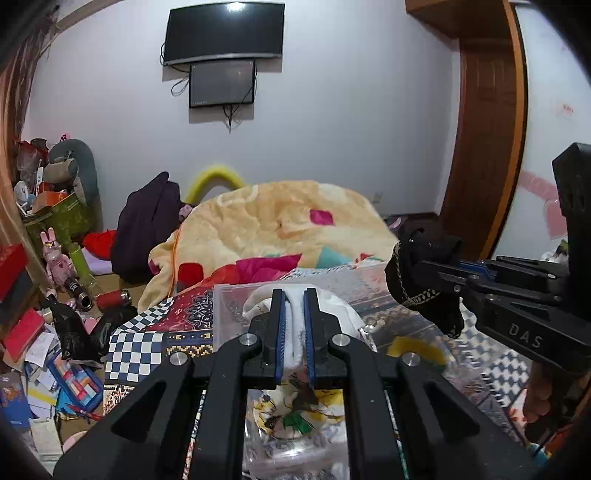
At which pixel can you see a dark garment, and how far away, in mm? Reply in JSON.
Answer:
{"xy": [147, 222], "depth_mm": 644}

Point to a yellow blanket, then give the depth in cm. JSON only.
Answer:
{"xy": [281, 218], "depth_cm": 72.6}

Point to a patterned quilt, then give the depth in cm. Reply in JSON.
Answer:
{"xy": [155, 332], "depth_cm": 22.7}

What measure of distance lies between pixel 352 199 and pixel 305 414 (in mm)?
800

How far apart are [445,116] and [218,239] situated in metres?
2.289

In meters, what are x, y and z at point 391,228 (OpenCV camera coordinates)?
(0.657, -0.072, 1.469)

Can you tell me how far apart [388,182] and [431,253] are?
1889 mm

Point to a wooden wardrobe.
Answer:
[484,148]

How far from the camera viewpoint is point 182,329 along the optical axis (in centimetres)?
26.6

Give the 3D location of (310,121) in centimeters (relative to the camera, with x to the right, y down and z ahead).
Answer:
(9.8, -79.2, 139.1)

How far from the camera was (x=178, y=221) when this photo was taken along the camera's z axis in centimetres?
73.5

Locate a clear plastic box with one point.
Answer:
(229, 314)

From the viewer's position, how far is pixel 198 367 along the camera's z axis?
6.4cm

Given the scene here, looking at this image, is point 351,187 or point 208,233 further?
point 351,187

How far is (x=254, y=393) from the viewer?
17.2cm

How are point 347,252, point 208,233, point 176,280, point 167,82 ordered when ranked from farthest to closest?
point 167,82 → point 208,233 → point 347,252 → point 176,280

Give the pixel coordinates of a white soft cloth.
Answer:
(336,307)

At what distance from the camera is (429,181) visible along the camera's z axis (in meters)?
1.954

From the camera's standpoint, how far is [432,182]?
1972 millimetres

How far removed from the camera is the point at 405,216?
2065 mm

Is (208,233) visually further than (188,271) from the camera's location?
Yes

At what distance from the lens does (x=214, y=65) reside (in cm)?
97.8

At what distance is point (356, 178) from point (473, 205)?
1201 mm
